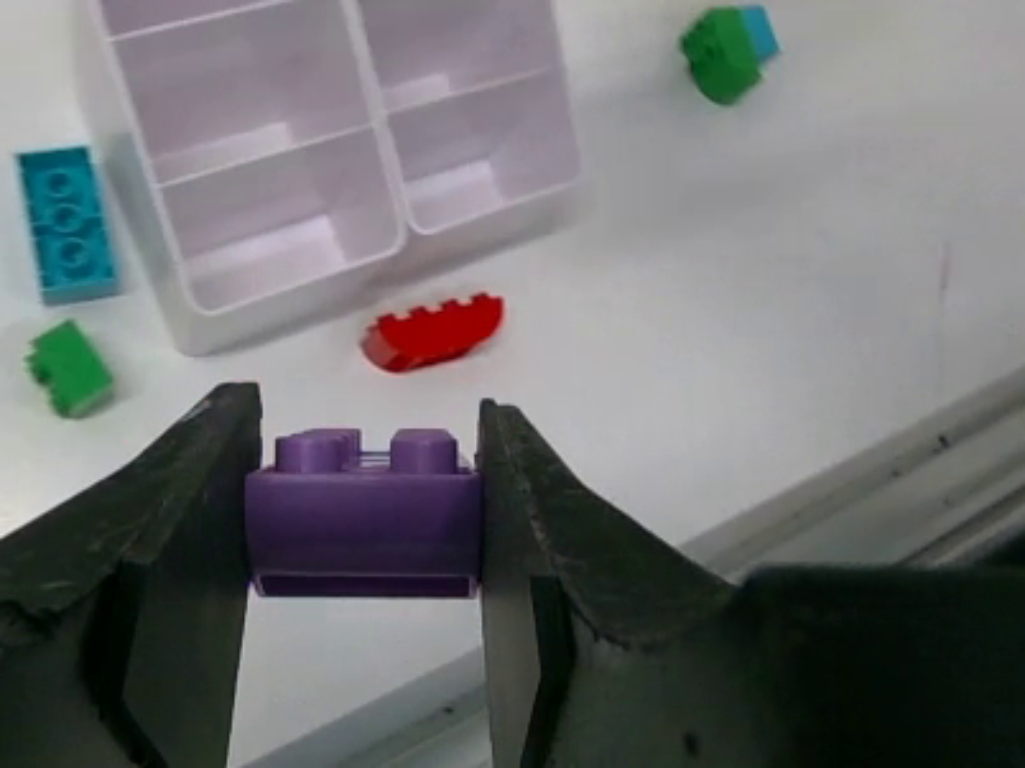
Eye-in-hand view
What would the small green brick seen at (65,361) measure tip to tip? 3.6 cm
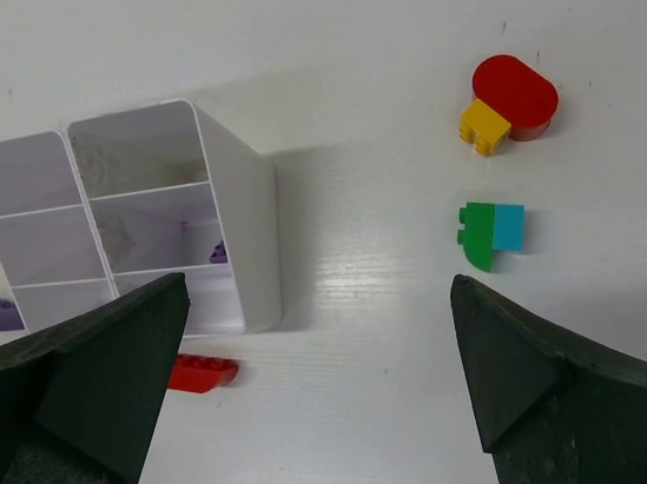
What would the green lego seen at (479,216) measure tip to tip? 4.3 cm
